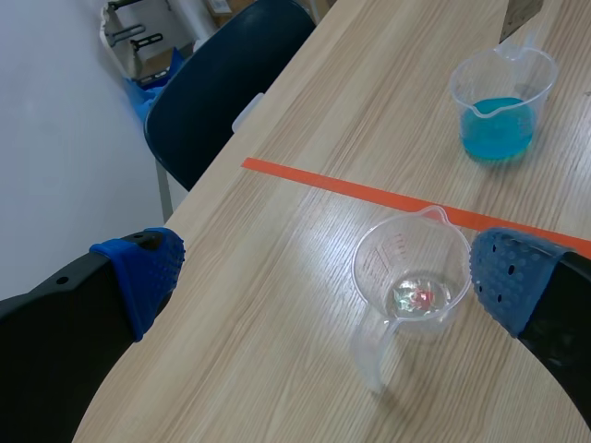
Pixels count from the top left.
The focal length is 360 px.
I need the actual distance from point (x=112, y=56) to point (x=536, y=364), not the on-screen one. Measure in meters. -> It's about 2.145 m.
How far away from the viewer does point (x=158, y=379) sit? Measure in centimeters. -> 41.6 cm from the camera.
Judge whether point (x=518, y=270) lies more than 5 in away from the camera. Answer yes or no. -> No
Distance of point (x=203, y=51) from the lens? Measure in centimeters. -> Somewhere near 67.2 cm.
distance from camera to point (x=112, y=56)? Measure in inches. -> Roughly 71.7 in.
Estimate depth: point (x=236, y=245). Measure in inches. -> Its depth is about 18.9 in.
